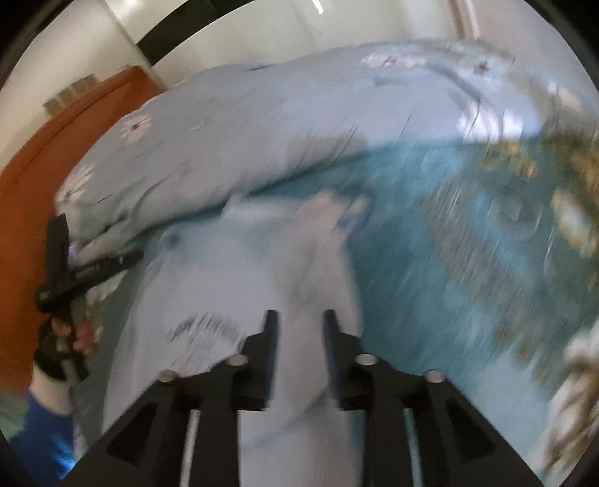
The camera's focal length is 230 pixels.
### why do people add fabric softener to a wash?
to make clothes softer and cut static

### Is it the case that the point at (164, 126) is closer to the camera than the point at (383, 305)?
No.

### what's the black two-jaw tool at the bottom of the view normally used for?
gripping and picking things up

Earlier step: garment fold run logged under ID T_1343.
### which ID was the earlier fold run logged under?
The earlier fold run was logged under ID T_1343.

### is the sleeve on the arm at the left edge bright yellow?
no, it's blue

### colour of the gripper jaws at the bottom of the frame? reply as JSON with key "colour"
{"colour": "black"}

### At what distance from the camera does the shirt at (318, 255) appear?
Approximately 0.221 m.

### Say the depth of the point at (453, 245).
Approximately 0.165 m.

